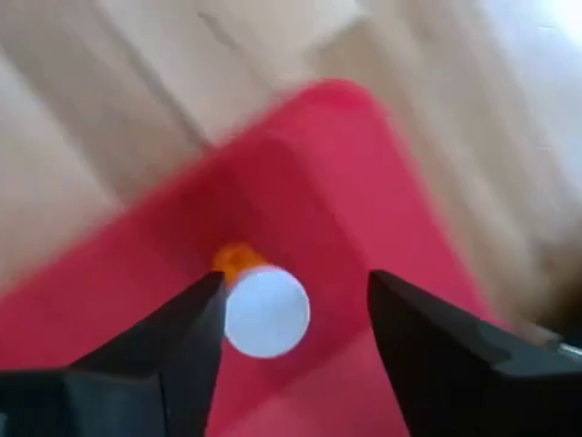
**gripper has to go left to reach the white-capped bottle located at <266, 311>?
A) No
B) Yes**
B) Yes

